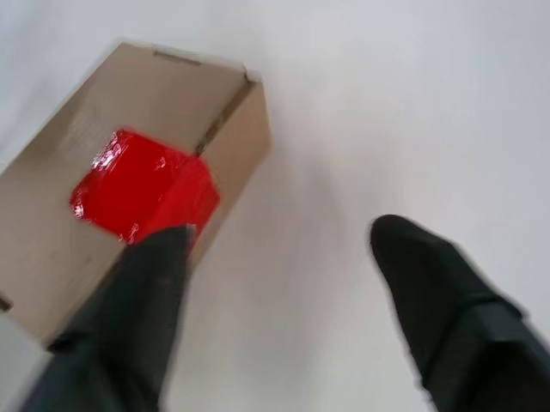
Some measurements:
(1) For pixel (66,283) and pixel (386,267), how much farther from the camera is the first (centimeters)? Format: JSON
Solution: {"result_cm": 2.9}
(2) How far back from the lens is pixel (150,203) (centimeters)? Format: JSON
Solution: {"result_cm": 12.4}
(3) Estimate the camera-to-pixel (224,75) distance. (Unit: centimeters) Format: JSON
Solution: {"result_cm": 14.8}
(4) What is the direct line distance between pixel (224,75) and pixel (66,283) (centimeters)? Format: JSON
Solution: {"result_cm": 10.4}
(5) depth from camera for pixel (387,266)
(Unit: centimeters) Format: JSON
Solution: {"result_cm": 8.9}
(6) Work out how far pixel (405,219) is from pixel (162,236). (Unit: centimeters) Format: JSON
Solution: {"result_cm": 6.6}
